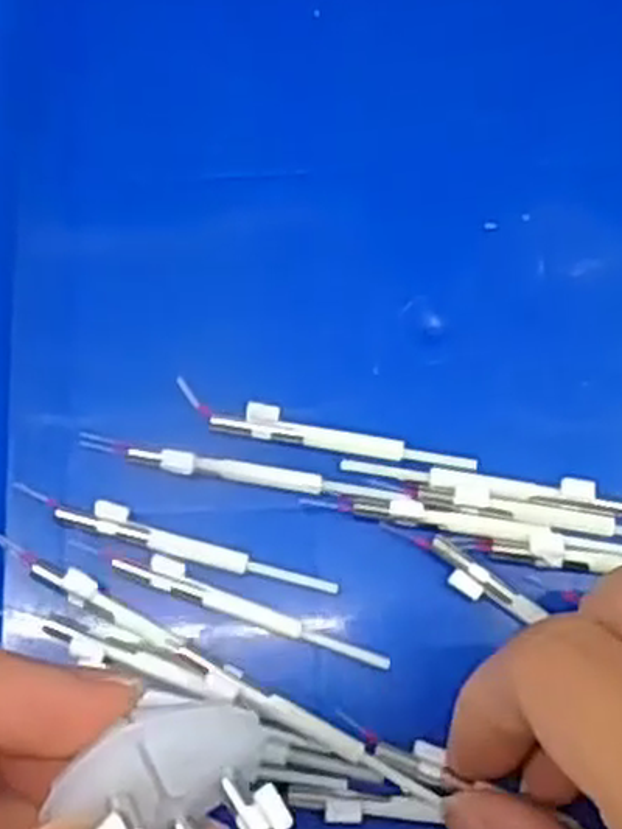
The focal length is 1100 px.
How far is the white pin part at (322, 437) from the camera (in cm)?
26.7
